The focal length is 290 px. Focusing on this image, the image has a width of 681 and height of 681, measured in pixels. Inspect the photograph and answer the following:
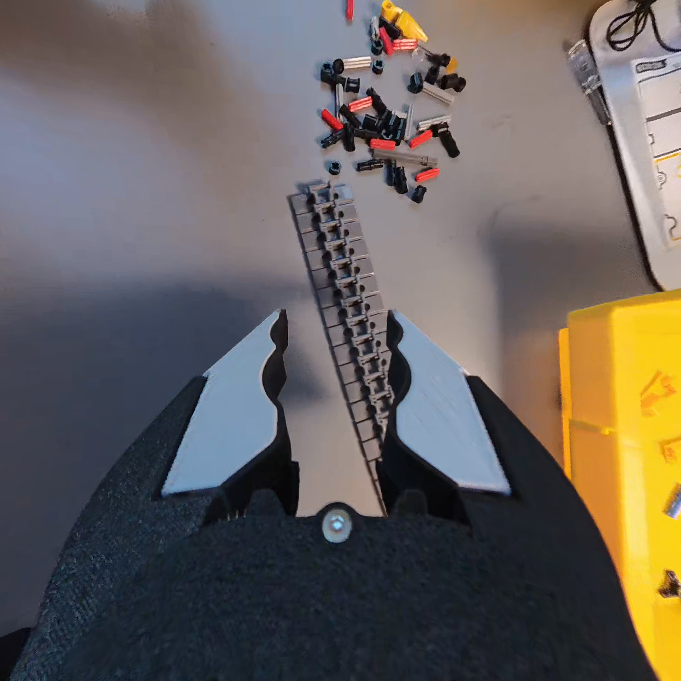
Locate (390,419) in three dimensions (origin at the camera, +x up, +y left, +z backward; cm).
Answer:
(-2.2, -1.4, -7.8)

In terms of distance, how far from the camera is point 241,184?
176mm

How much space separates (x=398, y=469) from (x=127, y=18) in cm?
28.7

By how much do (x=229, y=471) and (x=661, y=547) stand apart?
0.293 meters

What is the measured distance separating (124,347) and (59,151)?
11.8 cm

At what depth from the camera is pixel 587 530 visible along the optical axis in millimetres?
55

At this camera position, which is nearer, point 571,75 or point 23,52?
point 23,52

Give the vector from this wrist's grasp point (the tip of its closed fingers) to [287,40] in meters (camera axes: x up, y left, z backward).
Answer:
(0.179, 0.034, -0.031)

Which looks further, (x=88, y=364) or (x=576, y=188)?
(x=576, y=188)

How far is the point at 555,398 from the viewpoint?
193 mm

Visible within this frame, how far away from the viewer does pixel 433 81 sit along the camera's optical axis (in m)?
0.191

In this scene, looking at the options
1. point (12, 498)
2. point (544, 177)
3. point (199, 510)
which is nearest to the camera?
point (199, 510)

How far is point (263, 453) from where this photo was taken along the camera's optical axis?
0.223 ft

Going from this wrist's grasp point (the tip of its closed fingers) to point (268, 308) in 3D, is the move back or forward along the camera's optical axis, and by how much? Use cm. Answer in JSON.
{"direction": "forward", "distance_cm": 2.1}

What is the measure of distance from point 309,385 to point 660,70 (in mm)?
317

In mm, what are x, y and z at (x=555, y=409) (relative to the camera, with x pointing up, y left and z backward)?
(-46, -145, -193)

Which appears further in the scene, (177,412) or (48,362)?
(48,362)

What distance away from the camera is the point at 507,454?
68 millimetres

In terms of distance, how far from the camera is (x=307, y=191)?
17.8cm

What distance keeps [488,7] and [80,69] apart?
27.2 cm

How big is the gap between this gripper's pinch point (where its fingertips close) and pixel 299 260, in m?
0.050

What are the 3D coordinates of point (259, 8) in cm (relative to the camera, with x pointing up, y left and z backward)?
(21.3, 5.2, -18.3)

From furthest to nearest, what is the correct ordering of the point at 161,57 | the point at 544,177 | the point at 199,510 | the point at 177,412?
the point at 544,177 > the point at 161,57 > the point at 177,412 > the point at 199,510

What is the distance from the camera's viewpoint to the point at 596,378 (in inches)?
5.90

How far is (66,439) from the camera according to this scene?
15.7 centimetres

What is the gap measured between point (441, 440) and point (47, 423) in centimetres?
20.4

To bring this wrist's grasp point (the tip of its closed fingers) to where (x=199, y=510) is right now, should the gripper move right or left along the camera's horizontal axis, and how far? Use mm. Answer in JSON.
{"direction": "left", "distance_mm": 28}
